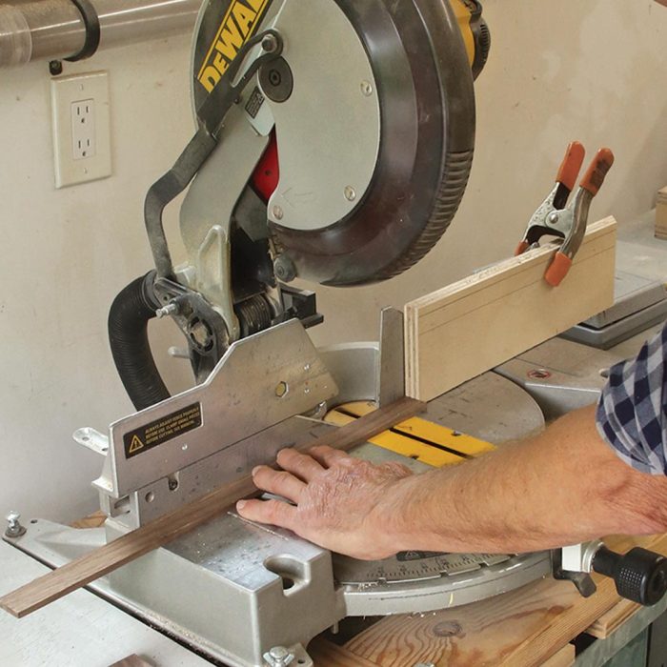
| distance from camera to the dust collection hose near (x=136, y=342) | 74 inches |
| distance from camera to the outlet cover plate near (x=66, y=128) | 77 inches |
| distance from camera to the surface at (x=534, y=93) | 103 inches |
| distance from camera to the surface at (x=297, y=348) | 70 inches |
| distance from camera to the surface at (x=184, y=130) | 82 inches |
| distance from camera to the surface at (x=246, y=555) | 64 inches |
